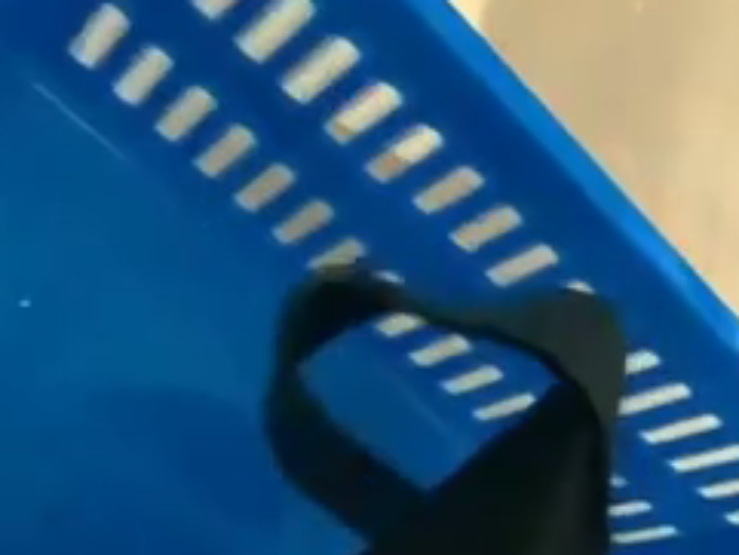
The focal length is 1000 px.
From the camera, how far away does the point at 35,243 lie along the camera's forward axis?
182mm

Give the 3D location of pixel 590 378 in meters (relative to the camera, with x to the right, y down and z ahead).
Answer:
(0.024, 0.011, 0.104)

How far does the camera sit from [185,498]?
0.180m

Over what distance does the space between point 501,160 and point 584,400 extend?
2.03 inches

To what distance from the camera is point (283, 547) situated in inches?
7.10

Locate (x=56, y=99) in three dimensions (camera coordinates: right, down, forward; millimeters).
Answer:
(-53, -32, 190)

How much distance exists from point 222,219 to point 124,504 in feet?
0.175

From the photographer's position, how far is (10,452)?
172 mm

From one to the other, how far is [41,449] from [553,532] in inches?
4.72

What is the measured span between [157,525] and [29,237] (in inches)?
2.09

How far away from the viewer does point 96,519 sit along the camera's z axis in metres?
0.175

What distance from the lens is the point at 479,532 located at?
0.235 ft

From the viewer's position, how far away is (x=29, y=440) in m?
0.174

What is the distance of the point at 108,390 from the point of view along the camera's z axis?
0.594ft

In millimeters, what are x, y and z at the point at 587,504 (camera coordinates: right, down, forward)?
(19, 20, 86)

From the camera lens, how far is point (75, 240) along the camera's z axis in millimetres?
185
